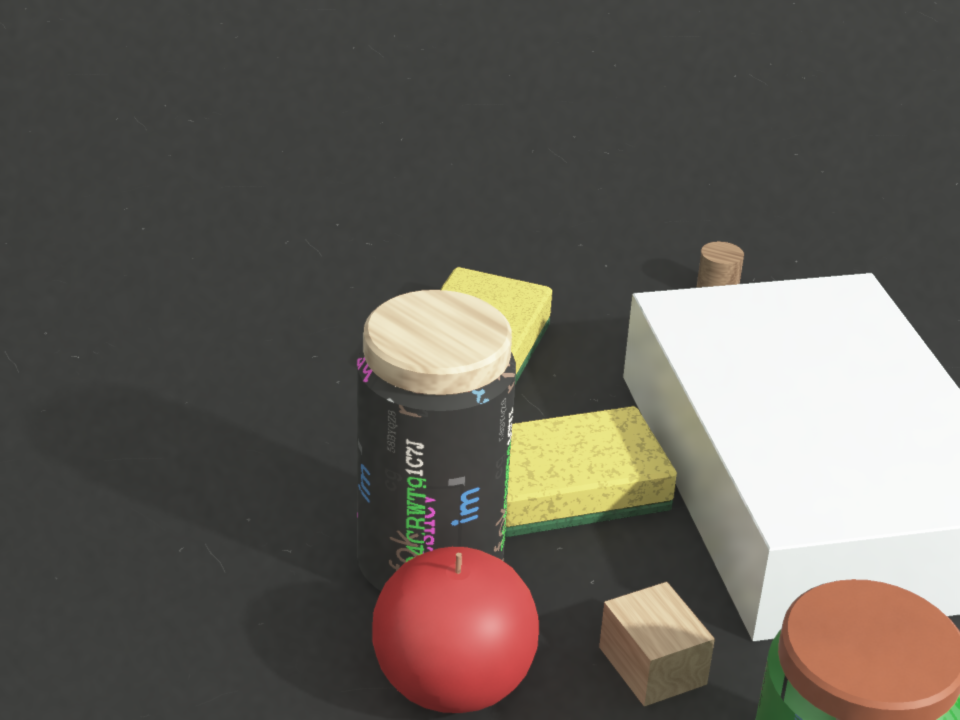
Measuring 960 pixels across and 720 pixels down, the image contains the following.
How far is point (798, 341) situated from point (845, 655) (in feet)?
0.950

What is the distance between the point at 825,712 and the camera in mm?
669

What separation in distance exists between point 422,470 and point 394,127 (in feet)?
1.708

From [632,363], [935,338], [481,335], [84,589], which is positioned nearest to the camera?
[481,335]

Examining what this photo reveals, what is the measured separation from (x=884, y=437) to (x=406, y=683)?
284 millimetres

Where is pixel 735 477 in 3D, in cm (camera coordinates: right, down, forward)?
(12.5, 5.8, 83.5)

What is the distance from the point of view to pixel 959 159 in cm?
124.9

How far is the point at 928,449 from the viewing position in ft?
2.823

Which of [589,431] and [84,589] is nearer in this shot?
[84,589]

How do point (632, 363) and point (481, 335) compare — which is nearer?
point (481, 335)

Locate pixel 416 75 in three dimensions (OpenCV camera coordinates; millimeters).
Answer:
(-49, -221, 1325)

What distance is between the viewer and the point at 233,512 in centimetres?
88.9

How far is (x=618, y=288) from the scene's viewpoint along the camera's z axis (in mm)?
1084

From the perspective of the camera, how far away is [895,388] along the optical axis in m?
0.903

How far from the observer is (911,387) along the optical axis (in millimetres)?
904

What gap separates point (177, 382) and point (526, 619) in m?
0.314

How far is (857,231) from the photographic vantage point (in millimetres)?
1156
